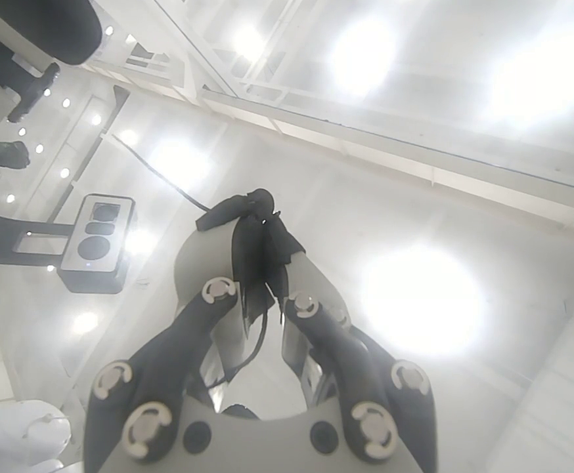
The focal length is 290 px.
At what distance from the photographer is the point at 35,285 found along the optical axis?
5.496 meters

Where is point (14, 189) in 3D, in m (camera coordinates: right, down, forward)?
(-5.636, -0.979, 5.642)

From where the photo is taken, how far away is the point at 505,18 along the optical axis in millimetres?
3419

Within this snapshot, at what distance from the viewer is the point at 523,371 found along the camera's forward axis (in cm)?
401.5

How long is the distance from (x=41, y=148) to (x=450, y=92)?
7419 millimetres

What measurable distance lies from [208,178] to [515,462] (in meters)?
5.915

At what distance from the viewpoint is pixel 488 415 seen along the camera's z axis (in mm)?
4093

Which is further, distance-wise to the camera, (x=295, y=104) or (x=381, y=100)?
(x=295, y=104)

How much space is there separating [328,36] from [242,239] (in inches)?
200.12

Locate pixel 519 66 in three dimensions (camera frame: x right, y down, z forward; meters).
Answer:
(2.547, -1.887, 3.379)

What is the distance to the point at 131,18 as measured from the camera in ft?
14.676

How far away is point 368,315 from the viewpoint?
4.524 meters

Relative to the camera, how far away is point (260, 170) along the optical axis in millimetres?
4845

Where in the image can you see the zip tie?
(158,174)

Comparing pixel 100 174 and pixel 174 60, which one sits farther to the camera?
pixel 100 174

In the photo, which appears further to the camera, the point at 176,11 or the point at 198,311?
the point at 176,11

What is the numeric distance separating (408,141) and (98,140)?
235.59 inches

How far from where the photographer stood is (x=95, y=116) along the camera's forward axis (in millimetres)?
5981
